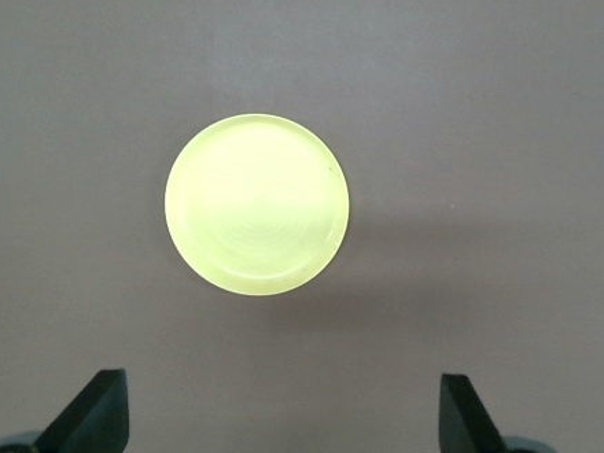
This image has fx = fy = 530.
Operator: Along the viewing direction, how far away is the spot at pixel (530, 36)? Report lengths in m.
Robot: 0.510 m
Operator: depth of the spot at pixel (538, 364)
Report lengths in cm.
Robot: 57.2 cm
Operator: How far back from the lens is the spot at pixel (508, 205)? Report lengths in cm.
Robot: 54.3 cm
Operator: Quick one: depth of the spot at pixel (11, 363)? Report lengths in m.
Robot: 0.598 m
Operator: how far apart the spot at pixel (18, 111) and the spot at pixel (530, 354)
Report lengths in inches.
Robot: 23.5 in
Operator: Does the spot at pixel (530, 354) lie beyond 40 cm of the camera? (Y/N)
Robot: Y
